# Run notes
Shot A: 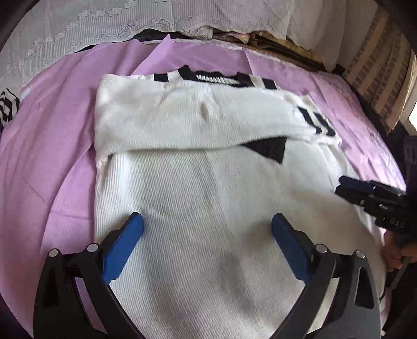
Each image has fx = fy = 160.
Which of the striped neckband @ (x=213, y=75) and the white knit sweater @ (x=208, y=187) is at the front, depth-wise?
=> the white knit sweater
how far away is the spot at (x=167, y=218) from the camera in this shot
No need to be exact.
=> 0.10 m
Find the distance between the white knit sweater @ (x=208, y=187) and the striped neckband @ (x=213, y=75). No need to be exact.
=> 0.23 m
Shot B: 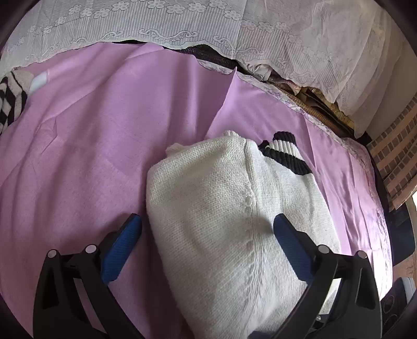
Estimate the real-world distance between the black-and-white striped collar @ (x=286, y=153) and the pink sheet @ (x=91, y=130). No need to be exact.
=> 0.22 m
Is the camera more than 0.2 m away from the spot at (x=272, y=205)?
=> no
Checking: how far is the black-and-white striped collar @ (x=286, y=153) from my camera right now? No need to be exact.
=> 0.17 m
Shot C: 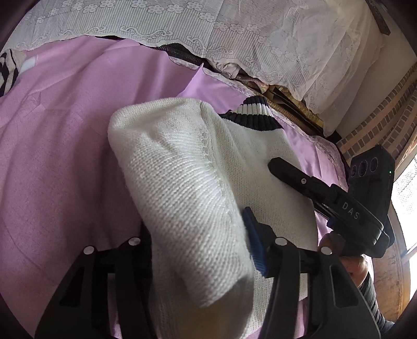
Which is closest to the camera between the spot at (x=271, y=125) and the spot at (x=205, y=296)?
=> the spot at (x=205, y=296)
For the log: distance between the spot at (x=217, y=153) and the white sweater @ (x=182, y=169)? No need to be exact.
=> 0.05 m
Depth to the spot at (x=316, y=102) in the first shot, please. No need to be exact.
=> 0.31 m
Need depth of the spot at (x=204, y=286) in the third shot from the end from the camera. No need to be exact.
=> 0.08 m
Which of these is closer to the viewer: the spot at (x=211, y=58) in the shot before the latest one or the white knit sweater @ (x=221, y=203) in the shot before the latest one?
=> the white knit sweater @ (x=221, y=203) in the shot before the latest one
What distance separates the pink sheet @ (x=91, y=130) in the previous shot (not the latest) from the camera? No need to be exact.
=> 0.13 m
